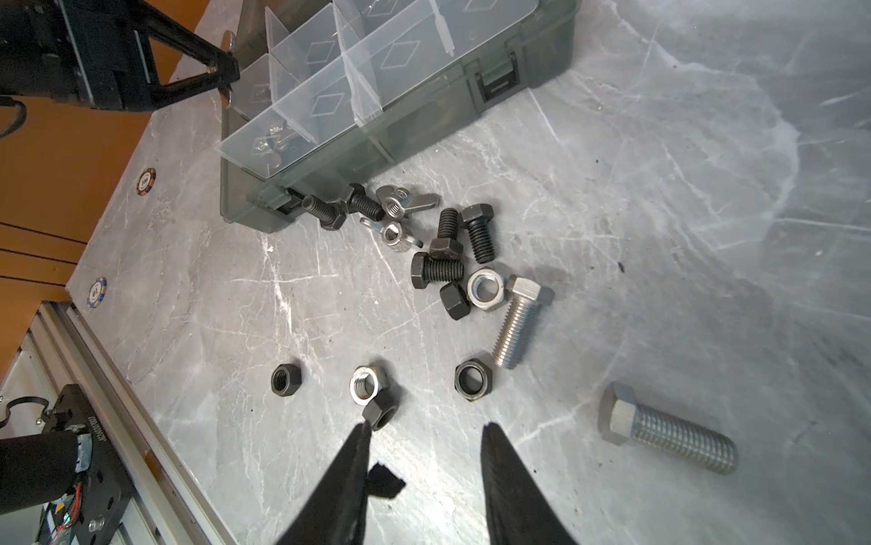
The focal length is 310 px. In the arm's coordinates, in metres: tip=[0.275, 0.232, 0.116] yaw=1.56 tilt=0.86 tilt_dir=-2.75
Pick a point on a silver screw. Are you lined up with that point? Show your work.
Silver screw: at (516, 325)
Where the gripper would land if it went straight down: (493, 402)
Gap right in the image ≈ 0.020 m
Gap up in the image ≈ 0.040 m
Image right, in the arm's axes = (cos(yaw), sin(yaw)) = (cos(1.56), sin(1.56)) = (0.011, 1.000)
Image up, in the arm's axes = (-sin(yaw), cos(yaw)) = (-1.000, 0.011)
Move = gap right × image right + gap up × image up = 0.020 × (0.011, 1.000) + 0.040 × (-1.000, 0.011) = (-0.040, 0.020) m
Target = tip + move = (0.275, 0.232) + (-0.040, 0.020) = (0.235, 0.252) m
Distance to move = √((-0.040)² + 0.020²) = 0.045 m
Lined up (within 0.02 m)? 0.045 ≥ 0.02, so no
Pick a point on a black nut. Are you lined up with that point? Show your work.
Black nut: at (382, 412)
Where the gripper would land if it went straight down: (493, 402)
Gap right in the image ≈ -0.066 m
Gap up in the image ≈ -0.006 m
Image right, in the arm's axes = (cos(yaw), sin(yaw)) = (cos(1.56), sin(1.56)) = (0.011, 1.000)
Image up, in the arm's axes = (-sin(yaw), cos(yaw)) = (-1.000, 0.011)
Move = gap right × image right + gap up × image up = -0.066 × (0.011, 1.000) + (-0.006) × (-1.000, 0.011) = (0.005, -0.066) m
Target = tip + move = (0.275, 0.232) + (0.005, -0.066) = (0.280, 0.166) m
Distance to move = √(0.005² + (-0.066)²) = 0.066 m
Lined up (within 0.02 m)? 0.066 ≥ 0.02, so no
